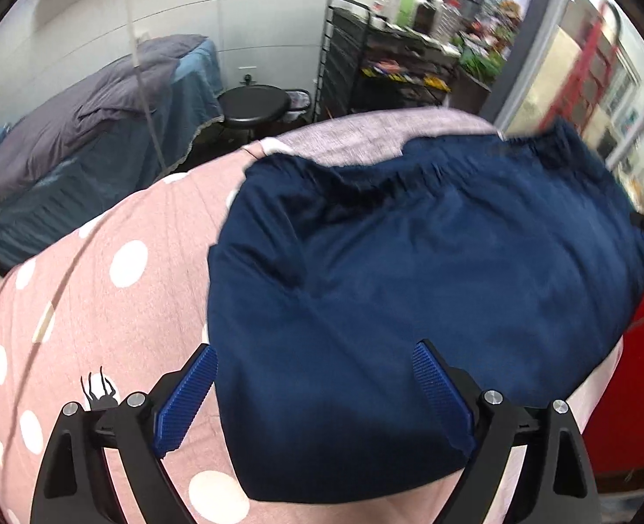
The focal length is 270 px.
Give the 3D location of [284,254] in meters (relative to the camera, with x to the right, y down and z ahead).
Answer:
(-0.031, -0.006, 0.224)

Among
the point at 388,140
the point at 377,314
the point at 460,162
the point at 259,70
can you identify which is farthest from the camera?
the point at 259,70

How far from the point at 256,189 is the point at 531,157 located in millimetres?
358

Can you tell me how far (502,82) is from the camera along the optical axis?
3.666 ft

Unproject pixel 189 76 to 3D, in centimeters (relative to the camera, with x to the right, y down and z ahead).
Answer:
(-39.6, -56.6, 59.7)

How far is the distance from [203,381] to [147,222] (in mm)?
344

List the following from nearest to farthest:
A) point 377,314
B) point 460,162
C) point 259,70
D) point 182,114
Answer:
point 377,314 < point 460,162 < point 182,114 < point 259,70

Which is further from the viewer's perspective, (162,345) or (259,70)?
(259,70)

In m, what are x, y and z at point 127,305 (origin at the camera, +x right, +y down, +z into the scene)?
(-0.252, 0.055, 0.278)

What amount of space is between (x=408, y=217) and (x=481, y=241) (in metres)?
0.069

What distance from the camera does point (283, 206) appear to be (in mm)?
222

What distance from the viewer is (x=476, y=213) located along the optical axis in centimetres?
21.7

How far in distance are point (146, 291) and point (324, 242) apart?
9.48 inches

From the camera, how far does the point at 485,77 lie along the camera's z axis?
1404mm

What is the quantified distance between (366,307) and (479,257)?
0.346 feet

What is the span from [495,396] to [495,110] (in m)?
1.964

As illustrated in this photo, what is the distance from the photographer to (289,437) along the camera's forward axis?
0.165 metres

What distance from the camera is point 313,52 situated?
102.7cm

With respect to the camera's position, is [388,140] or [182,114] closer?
[388,140]

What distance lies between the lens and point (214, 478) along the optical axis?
181 mm

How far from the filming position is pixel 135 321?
0.884 ft

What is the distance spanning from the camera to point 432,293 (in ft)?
0.631

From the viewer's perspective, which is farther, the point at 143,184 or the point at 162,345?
the point at 143,184
